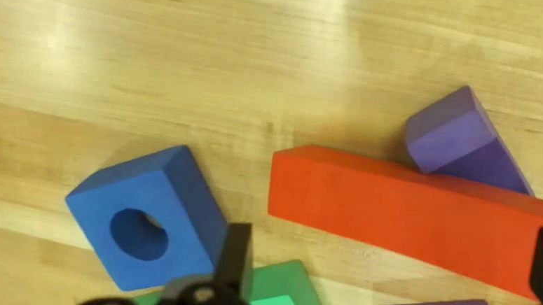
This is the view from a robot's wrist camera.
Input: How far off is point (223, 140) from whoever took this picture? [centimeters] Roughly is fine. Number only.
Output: 32
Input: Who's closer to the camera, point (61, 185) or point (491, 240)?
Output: point (491, 240)
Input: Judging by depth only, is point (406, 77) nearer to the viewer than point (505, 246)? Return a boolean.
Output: False
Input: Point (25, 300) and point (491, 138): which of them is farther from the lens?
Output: point (25, 300)
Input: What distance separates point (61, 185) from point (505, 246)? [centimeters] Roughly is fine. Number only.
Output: 29
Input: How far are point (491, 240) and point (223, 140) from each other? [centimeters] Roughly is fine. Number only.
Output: 16
